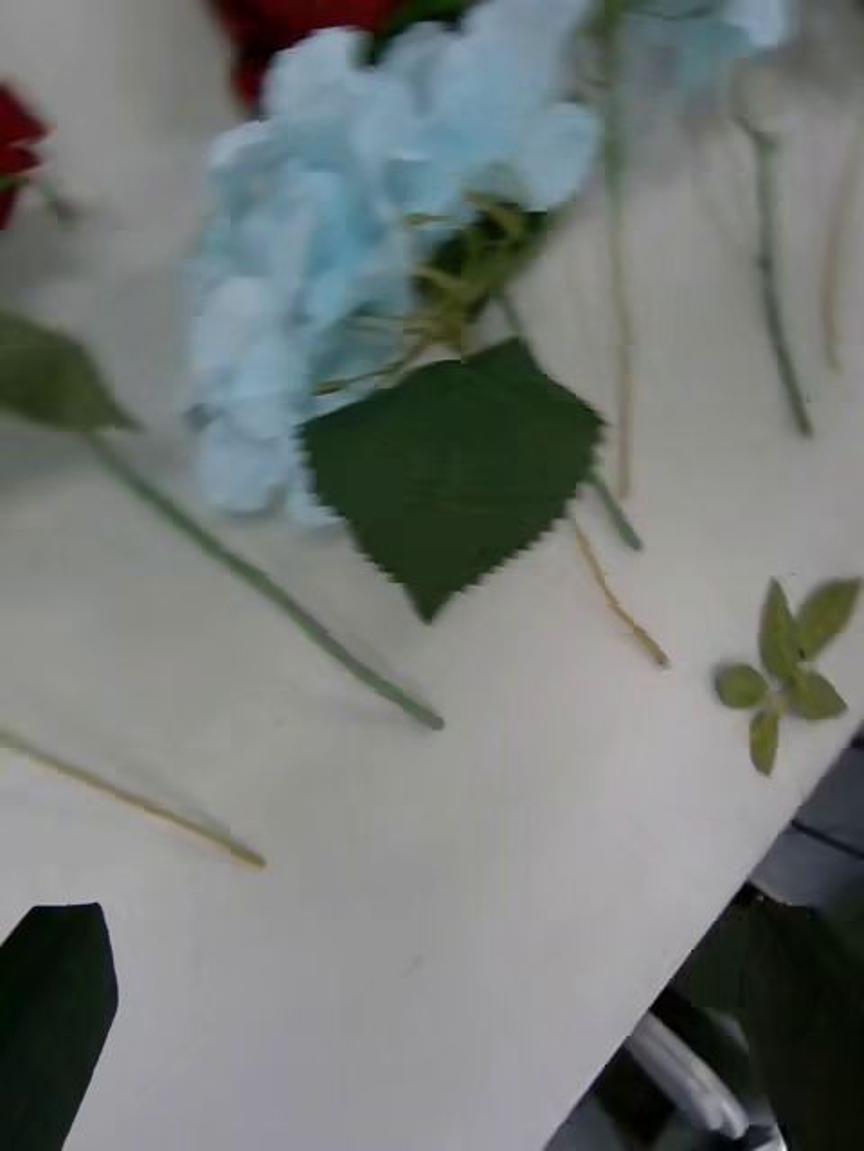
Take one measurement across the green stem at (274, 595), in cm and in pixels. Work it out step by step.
Actual size ≈ 18.4 cm
Edges: (79, 434), (436, 729)
Size in pixels = sqrt((436 - 79)^2 + (729 - 434)^2) = 463 px
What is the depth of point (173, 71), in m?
0.24
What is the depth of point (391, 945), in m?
0.31
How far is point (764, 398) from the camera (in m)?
0.42
